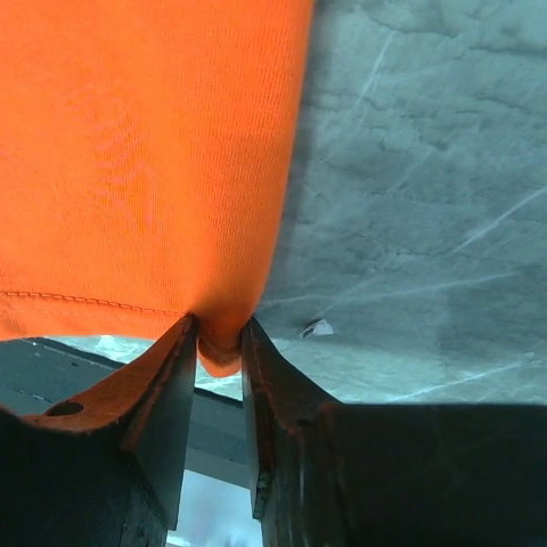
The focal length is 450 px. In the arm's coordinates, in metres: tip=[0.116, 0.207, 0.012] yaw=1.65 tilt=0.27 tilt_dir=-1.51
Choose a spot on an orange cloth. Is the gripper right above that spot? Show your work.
Orange cloth: at (73, 162)
Spot straight below the gripper: (217, 326)
Gap right in the picture ~ -0.034 m
Gap up in the picture ~ 0.059 m
Picture right, in the arm's axes = (cos(yaw), sin(yaw)) = (cos(1.65), sin(1.65)) = (-0.079, 0.997)
Picture up, in the arm's axes = (-sin(yaw), cos(yaw)) = (-0.997, -0.079)
Move = gap right * picture right + gap up * picture up = -0.034 * (-0.079, 0.997) + 0.059 * (-0.997, -0.079) = (-0.056, -0.039) m
Goal = tip + move = (0.116, 0.207) + (-0.056, -0.039) = (0.060, 0.168) m
Distance to move = sqrt((-0.056)**2 + (-0.039)**2) = 0.068 m
Lined up (within 0.02 m)? 0.068 >= 0.02, so no
